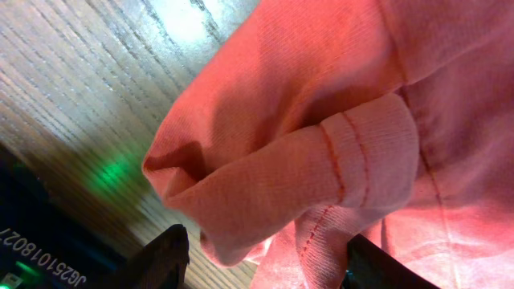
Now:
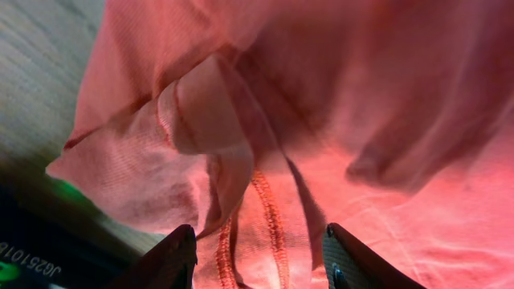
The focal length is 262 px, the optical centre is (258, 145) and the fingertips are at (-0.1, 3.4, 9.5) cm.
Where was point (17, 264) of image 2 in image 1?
[42, 269]
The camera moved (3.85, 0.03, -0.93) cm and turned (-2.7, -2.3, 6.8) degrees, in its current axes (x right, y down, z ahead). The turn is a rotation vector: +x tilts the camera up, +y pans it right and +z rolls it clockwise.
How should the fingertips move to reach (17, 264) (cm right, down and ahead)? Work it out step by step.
Same point in image 1: (42, 269)
Lens distortion: small
Without the rotation = (42, 269) rotated by (2.7, 2.3, -6.8) degrees = (78, 273)
Parallax in x = 78 - 17 = 61 px
Pixels from centre = 78 - 258 = -180 px
Depth = (focal length * move right - pixels from centre * move ahead) / parallax = (262 * 3.85 - (-180) * (-0.93)) / 61 = (1008.7 - 167.4) / 61 = 841.3 / 61 = 13.8 cm
Right of the camera: about -12.9 cm
Down from the camera: about 6.4 cm
Offset = (right, down, depth) - fingertips = (-12.9, 6.4, 13.8) - (-0.1, 3.4, 9.5) = (-12.8, 3.0, 4.3) cm
Between the fingers? no
